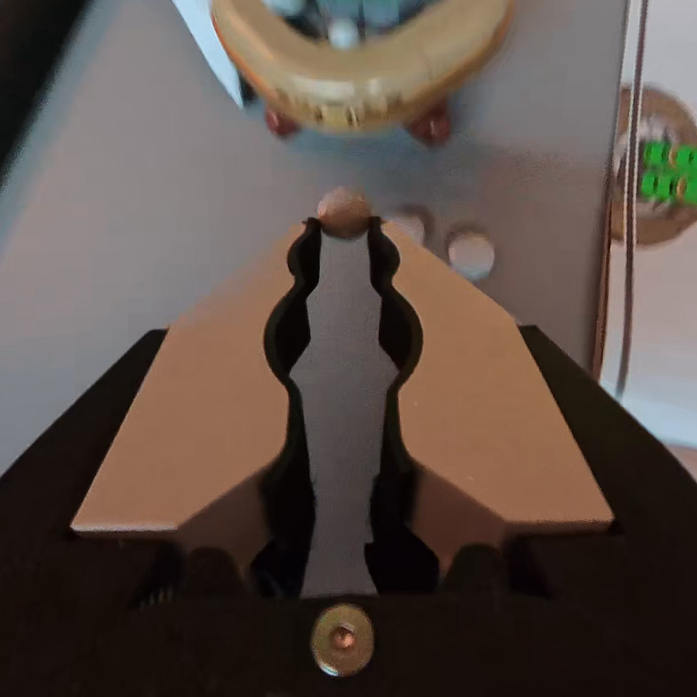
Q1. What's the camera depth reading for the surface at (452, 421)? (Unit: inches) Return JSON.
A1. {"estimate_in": 3.1}

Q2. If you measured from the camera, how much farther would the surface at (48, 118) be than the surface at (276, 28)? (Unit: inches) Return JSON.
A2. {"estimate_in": 2.6}

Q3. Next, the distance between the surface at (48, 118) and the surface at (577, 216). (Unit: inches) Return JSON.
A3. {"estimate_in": 8.9}

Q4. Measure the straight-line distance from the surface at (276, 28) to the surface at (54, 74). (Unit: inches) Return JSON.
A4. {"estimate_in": 5.3}

